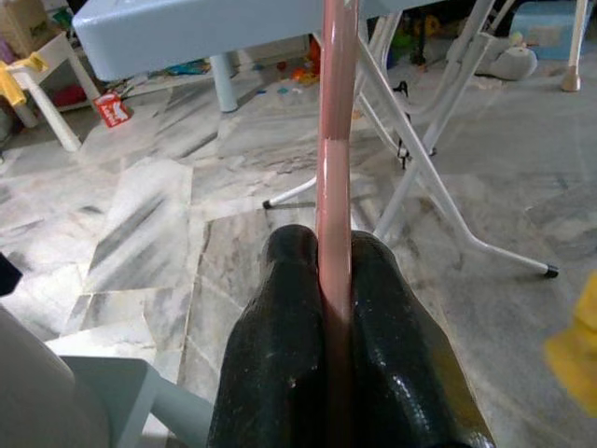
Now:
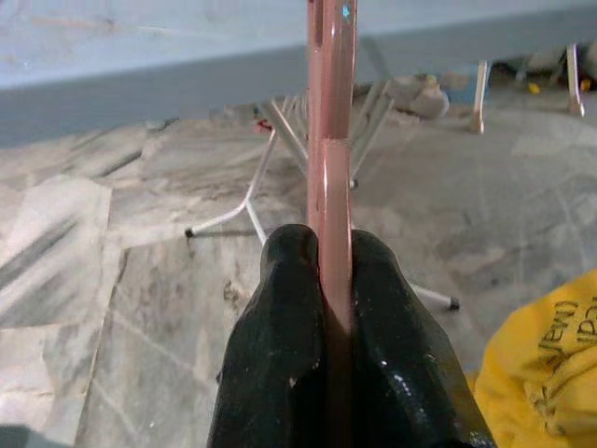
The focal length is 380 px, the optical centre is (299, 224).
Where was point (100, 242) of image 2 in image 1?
[185, 215]
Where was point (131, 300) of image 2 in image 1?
[217, 267]
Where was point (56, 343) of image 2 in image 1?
[154, 304]
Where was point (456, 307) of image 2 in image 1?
[554, 274]
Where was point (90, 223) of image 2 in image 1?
[176, 199]
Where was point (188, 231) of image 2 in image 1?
[266, 203]
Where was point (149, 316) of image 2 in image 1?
[234, 282]
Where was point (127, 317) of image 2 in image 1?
[214, 282]
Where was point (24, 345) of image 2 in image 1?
[128, 305]
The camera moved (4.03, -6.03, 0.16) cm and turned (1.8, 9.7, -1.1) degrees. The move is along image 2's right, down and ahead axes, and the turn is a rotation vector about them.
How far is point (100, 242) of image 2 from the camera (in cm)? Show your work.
Match in image 1: (185, 215)
Lens distortion: small
Without the rotation = (185, 215) rotated by (-1.8, -9.7, 1.1) degrees = (111, 224)
Disparity in y = 224 - 242 = -18 px
Pixels from centre = 224 - 224 = 0 px
Depth = (focal length · move down - pixels from centre · move ahead) / disparity = (380 · (-6.03) - 0 · 0.16) / (-18) = (-2291.4 - 0) / (-18) = -2291.4 / (-18) = 127.3 cm
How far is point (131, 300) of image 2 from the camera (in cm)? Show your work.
Match in image 1: (217, 267)
Lens distortion: small
Without the rotation = (217, 267) rotated by (-1.8, -9.7, 1.1) degrees = (145, 279)
Disparity in y = 279 - 300 = -21 px
Pixels from centre = 279 - 224 = 55 px
Depth = (focal length · move down - pixels from centre · move ahead) / disparity = (380 · (-6.03) - 55 · 0.16) / (-21) = (-2291.4 - 8.8) / (-21) = -2300.2 / (-21) = 109.5 cm
